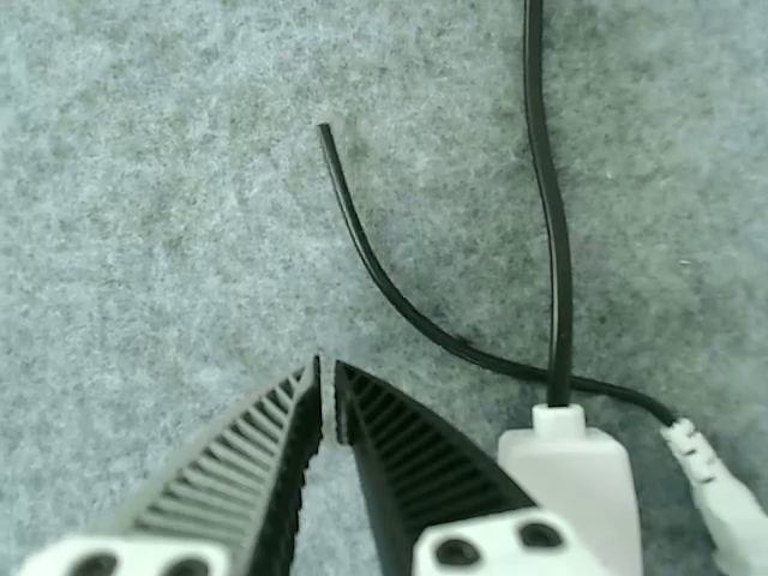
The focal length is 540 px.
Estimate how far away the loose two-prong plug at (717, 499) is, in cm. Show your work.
True size ≈ 1.2 cm
Edge pixels: (697, 508), (746, 488)
Size in pixels = √((746 - 697)² + (508 - 488)²) = 53 px
Distance from the camera = focal length · true size / size in pixels = 540 · 1.2 / 53 = 12.2 cm
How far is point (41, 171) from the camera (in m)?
0.150
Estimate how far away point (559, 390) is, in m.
0.126
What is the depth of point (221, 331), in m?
0.143
